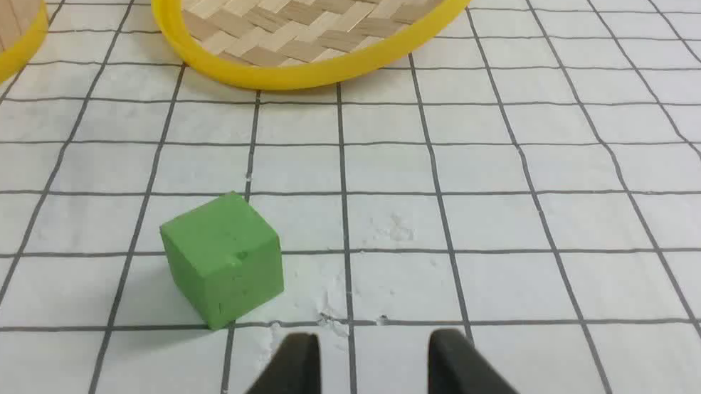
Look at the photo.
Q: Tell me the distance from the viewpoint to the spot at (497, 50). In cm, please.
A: 43.2 centimetres
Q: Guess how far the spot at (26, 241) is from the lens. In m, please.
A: 0.289 metres
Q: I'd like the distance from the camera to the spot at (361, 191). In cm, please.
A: 32.3 centimetres
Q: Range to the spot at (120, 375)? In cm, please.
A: 24.0 centimetres
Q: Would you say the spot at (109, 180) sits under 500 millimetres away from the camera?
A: yep
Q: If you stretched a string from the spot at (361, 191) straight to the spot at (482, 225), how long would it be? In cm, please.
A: 6.2 centimetres
